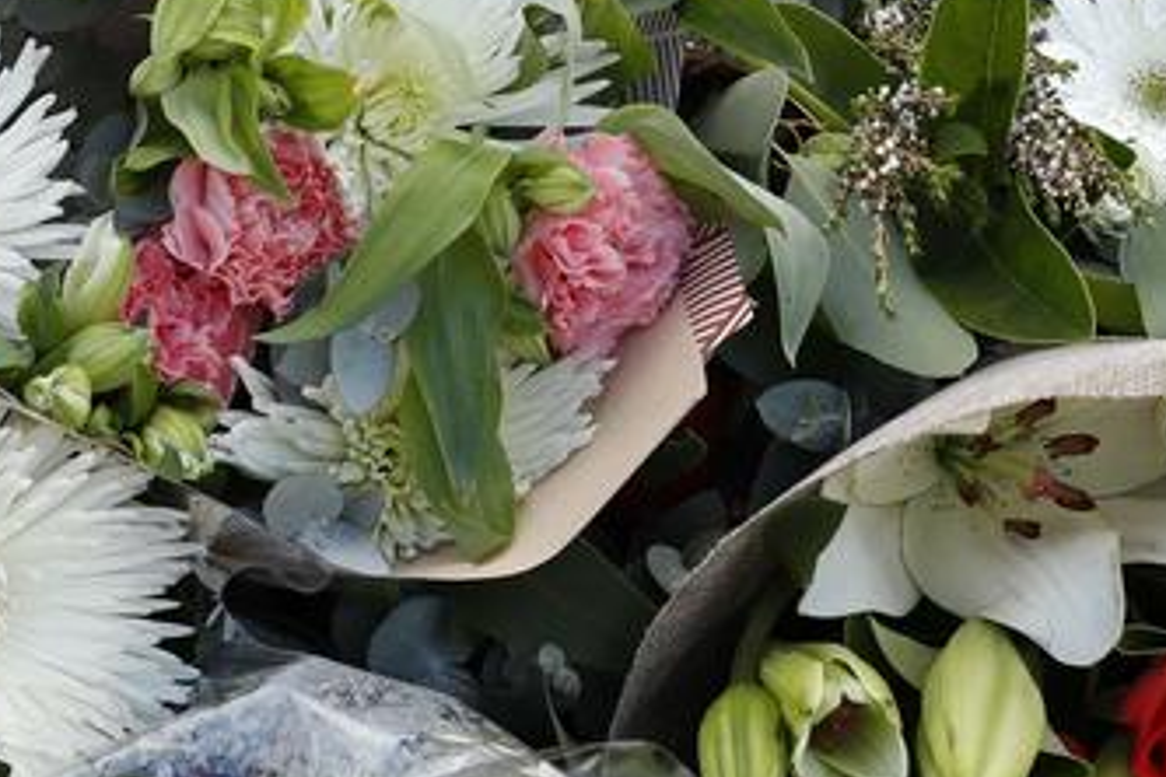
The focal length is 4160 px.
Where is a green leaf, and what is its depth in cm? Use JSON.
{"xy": [460, 397], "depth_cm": 120.1}
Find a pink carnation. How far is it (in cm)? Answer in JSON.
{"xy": [607, 250], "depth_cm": 121.9}
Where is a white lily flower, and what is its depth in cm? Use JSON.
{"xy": [1034, 523], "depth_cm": 126.0}
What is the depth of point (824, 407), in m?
1.296
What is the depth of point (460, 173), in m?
1.183
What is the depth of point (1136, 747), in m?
1.245
